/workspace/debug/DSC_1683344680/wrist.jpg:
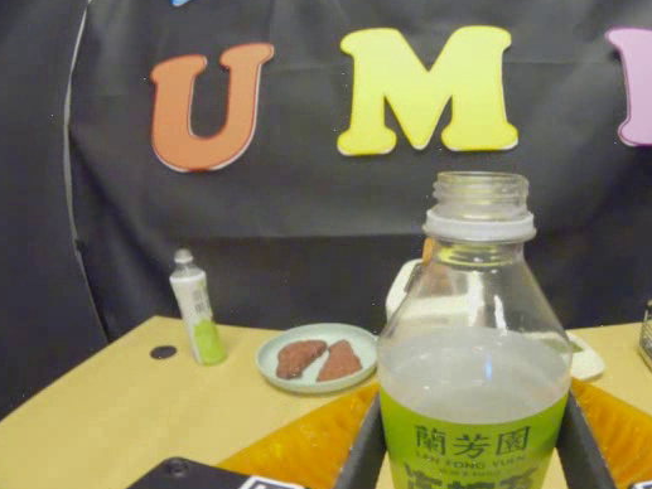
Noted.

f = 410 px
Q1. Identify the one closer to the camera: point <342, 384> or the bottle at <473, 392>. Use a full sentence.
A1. Of point <342, 384> and the bottle at <473, 392>, the camera is closer to the bottle at <473, 392>.

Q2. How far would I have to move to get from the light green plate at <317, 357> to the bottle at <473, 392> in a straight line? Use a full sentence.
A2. The distance of the light green plate at <317, 357> from the bottle at <473, 392> is about 57.1 cm.

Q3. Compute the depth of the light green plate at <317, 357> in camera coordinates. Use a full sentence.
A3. From the lens, the light green plate at <317, 357> is about 63.6 cm away.

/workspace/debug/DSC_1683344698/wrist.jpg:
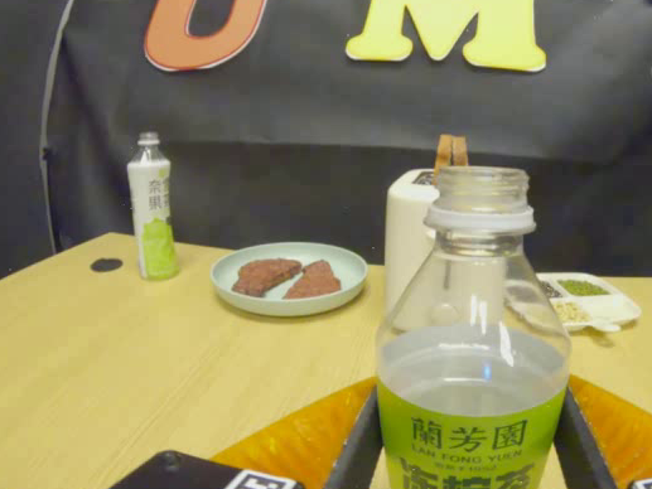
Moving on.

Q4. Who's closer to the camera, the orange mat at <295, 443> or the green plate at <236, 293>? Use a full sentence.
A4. In this photo, of the orange mat at <295, 443> and the green plate at <236, 293>, the one closer to the camera is the orange mat.

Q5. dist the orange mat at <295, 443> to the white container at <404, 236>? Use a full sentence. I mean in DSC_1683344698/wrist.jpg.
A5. The distance from the orange mat at <295, 443> to the white container at <404, 236> is 28.9 cm.

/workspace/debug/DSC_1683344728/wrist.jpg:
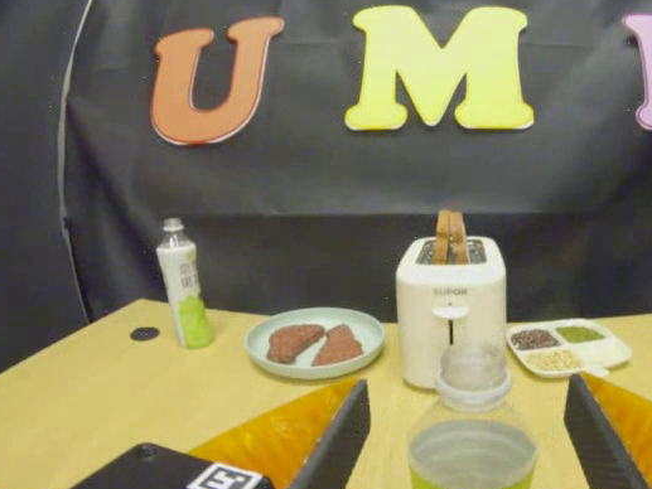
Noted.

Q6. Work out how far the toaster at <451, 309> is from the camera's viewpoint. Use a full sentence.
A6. The range from the camera to the toaster at <451, 309> is 41.4 cm.

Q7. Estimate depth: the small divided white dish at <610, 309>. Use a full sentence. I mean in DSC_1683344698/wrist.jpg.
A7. The camera sees the small divided white dish at <610, 309> at a depth of 38.5 cm.

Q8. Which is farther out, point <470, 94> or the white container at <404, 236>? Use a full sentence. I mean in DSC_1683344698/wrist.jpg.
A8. Checking point <470, 94> against the white container at <404, 236>, the farther from the camera turns out to be point <470, 94>.

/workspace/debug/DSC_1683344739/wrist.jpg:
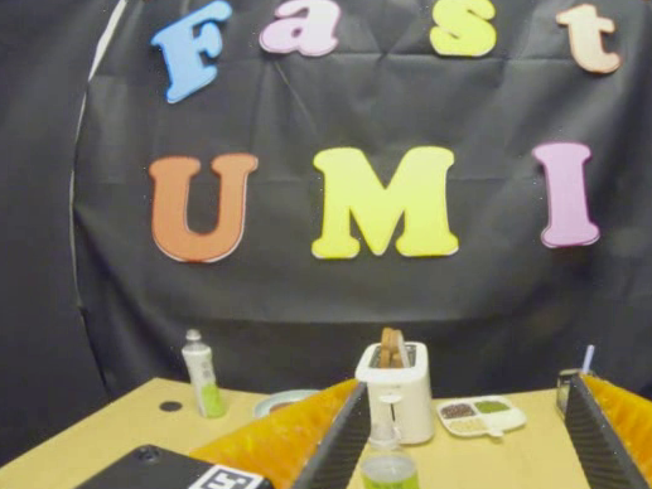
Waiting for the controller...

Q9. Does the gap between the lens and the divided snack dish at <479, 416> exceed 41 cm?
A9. yes

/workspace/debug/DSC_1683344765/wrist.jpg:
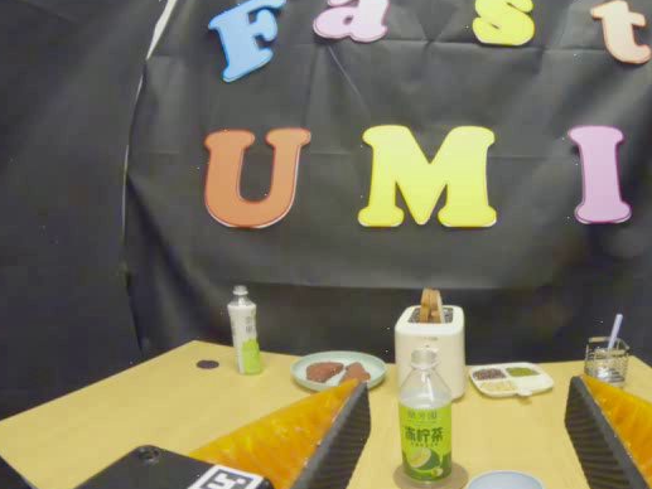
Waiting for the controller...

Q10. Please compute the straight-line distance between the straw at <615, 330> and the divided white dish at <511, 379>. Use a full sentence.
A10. Between the straw at <615, 330> and the divided white dish at <511, 379>, the distance is 24.8 cm.

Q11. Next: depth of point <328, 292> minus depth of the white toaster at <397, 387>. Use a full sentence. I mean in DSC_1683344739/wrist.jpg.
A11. The range offset of point <328, 292> beyond the white toaster at <397, 387> is 30.5 cm.

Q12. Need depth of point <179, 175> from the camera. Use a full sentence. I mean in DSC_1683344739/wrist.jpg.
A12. Point <179, 175> lies at roughly 102.6 cm from the camera.

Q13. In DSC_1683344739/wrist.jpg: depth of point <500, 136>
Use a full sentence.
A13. Seen from the camera, point <500, 136> lies at a depth of 90.9 cm.

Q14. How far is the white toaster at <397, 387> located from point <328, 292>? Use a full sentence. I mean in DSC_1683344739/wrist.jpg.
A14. From the white toaster at <397, 387> to point <328, 292> it is 35.5 cm.

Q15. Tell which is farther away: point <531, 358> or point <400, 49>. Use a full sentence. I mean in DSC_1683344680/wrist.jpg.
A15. When point <531, 358> and point <400, 49> are compared by camera distance, the farther is point <400, 49>.

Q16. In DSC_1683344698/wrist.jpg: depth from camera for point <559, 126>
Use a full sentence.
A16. The distance between the lens and point <559, 126> is 54.9 cm.

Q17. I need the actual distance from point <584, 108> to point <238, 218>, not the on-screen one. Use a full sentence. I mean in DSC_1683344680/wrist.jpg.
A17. A string stretched from point <584, 108> to point <238, 218> would measure 71.9 cm.

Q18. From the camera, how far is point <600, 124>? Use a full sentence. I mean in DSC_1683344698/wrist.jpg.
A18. The z-distance from the camera to point <600, 124> is 52.9 cm.

